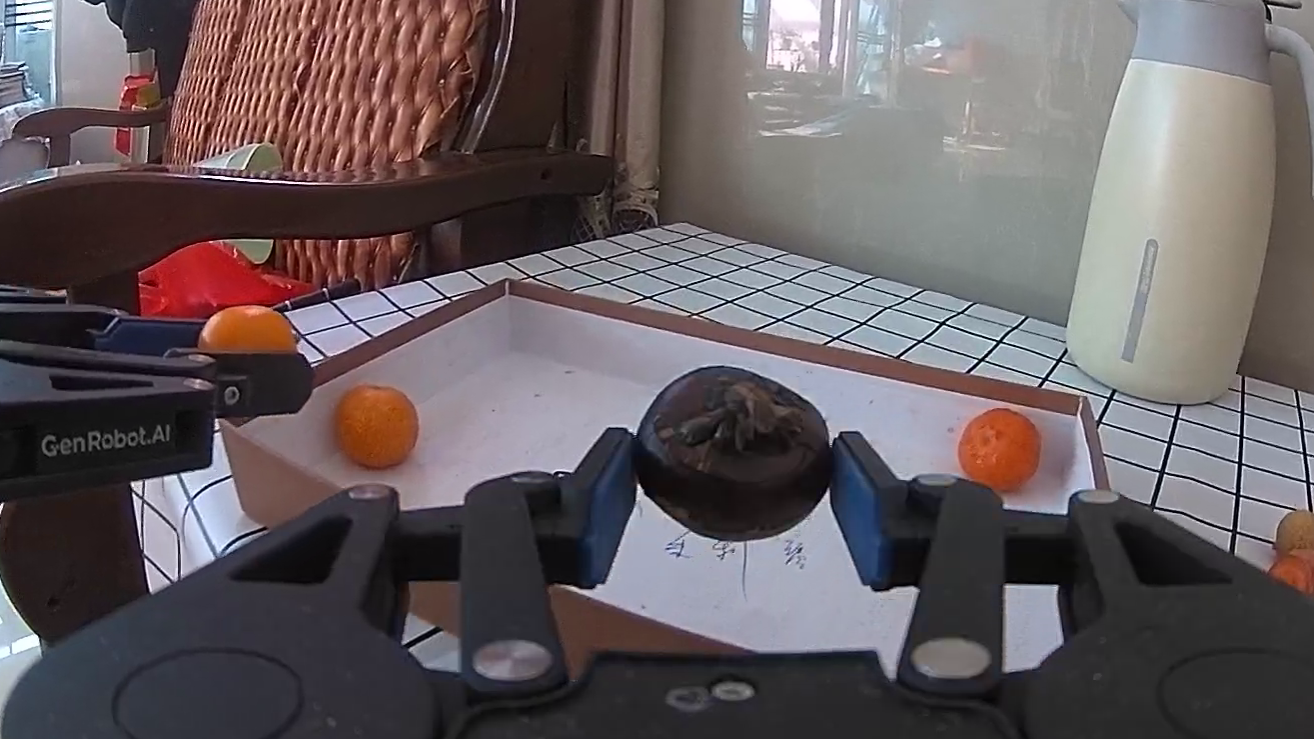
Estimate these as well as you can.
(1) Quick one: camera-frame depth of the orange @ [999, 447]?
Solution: That's 12.4 in.
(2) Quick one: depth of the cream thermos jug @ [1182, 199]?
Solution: That's 15.6 in.
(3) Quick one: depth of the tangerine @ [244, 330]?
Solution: That's 7.5 in.
